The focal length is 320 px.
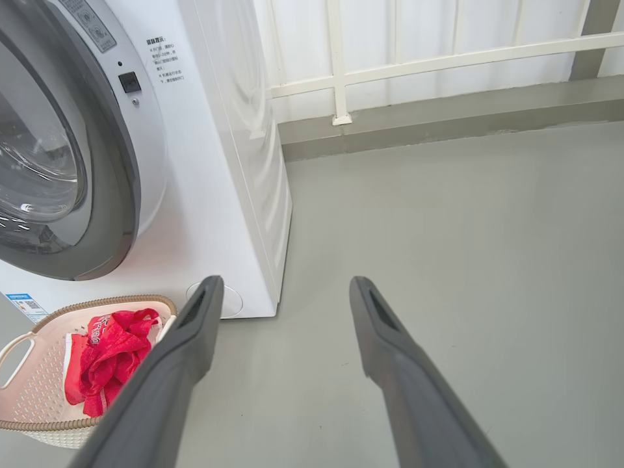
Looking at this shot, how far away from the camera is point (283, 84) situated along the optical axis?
1206mm

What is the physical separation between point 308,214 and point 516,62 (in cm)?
101.4

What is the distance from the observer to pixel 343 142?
1187mm

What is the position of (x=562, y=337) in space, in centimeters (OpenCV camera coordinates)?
(39.2, 16.3, 52.2)

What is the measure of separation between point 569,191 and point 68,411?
46.01 inches

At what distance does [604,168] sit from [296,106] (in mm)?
988

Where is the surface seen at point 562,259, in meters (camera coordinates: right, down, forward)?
(0.483, 0.050, 0.659)

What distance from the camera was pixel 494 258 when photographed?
0.683 metres

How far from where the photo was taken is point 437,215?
83.0 cm

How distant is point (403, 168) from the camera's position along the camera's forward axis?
1.058m

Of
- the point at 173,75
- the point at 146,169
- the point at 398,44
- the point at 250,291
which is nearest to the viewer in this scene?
the point at 173,75

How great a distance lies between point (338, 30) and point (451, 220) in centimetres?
74.1

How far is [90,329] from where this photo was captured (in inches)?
18.98

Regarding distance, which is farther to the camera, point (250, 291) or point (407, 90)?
point (407, 90)

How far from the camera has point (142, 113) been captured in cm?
39.1

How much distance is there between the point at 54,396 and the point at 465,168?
112.8cm

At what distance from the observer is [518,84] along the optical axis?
4.312 feet

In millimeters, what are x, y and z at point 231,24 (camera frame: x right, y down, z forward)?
(-121, -312, 488)

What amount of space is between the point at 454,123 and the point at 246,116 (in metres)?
0.877

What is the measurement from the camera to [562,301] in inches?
22.75

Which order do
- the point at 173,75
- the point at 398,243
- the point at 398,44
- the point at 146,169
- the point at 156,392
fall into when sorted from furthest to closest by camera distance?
the point at 398,44 → the point at 398,243 → the point at 146,169 → the point at 173,75 → the point at 156,392

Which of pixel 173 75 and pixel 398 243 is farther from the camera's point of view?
pixel 398 243

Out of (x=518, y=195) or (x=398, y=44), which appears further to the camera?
(x=398, y=44)
